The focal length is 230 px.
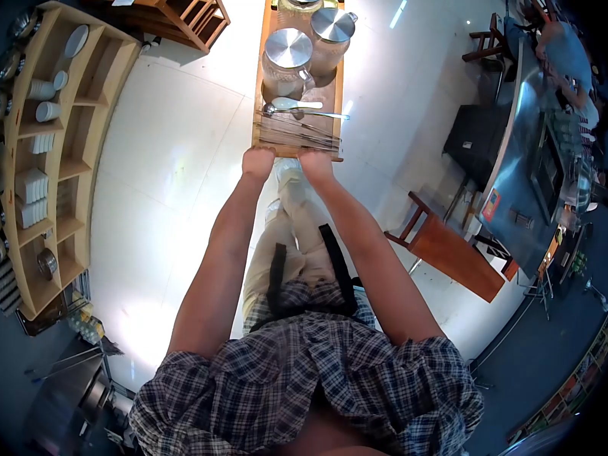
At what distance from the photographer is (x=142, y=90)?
977 millimetres

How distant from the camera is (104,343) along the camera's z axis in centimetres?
162.9

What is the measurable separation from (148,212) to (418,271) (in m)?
2.079

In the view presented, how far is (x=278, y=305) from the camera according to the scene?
0.435 metres

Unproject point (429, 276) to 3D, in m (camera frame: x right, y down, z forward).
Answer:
(1.109, 0.433, 1.809)

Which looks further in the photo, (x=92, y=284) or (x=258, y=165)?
(x=92, y=284)

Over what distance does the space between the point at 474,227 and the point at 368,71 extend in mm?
1469

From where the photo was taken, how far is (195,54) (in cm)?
98.2

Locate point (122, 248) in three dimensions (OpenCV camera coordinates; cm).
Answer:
(-135.1, 17.3, 135.5)

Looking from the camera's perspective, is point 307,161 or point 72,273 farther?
point 72,273

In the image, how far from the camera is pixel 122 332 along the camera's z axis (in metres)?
1.695

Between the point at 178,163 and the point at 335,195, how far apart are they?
1.127 metres

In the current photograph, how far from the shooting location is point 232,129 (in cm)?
116.2

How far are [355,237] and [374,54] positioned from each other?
129.2cm

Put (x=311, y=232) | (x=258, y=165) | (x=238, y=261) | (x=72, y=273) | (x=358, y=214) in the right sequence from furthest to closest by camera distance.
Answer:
1. (x=72, y=273)
2. (x=311, y=232)
3. (x=258, y=165)
4. (x=358, y=214)
5. (x=238, y=261)

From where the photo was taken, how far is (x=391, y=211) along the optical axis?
4.777 feet

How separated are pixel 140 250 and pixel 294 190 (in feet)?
4.106

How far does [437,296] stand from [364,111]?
70.95 inches

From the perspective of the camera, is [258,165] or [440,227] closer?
[258,165]

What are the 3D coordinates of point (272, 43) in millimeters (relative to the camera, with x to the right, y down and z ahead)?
(-49, -340, 327)

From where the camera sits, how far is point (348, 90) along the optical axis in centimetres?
119.1

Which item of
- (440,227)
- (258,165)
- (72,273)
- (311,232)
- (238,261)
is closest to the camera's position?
(238,261)

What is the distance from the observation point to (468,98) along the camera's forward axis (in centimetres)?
117.6
